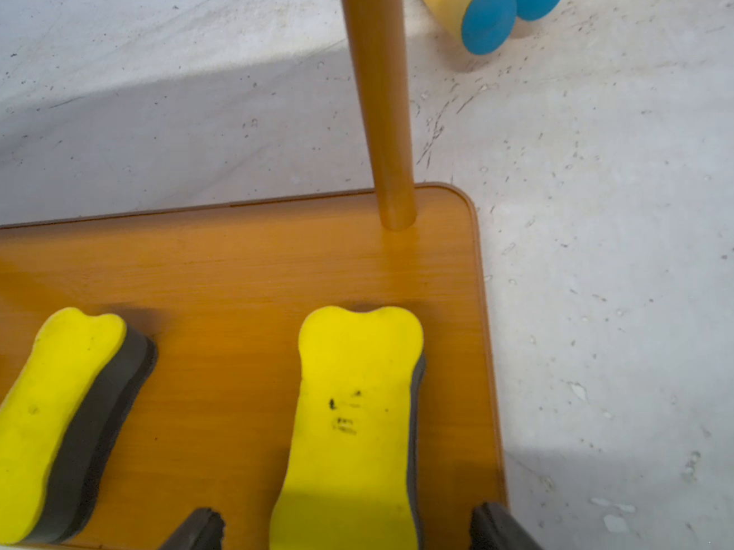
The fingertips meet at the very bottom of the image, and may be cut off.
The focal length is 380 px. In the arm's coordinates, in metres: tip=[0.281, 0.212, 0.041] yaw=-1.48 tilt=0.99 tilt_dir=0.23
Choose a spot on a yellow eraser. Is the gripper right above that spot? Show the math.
Yellow eraser: pixel (343, 519)
Spot straight below the gripper: (345, 525)
Offset right in the image: about -0.001 m
Offset up in the image: about 0.001 m
Image right, in the arm's axes = (cos(yaw), sin(yaw)) = (cos(-1.48), sin(-1.48)) = (0.091, -0.996)
Image up, in the arm's axes = (-sin(yaw), cos(yaw)) = (0.996, 0.091)
Move = offset right * image right + offset up * image up = -0.001 * (0.091, -0.996) + 0.001 * (0.996, 0.091) = (0.001, 0.001) m
Goal = tip + move = (0.281, 0.212) + (0.001, 0.001) = (0.282, 0.213) m
Distance to move = sqrt(0.001^2 + 0.001^2) = 0.001 m
Lined up (within 0.02 m)? 0.001 < 0.02, so yes
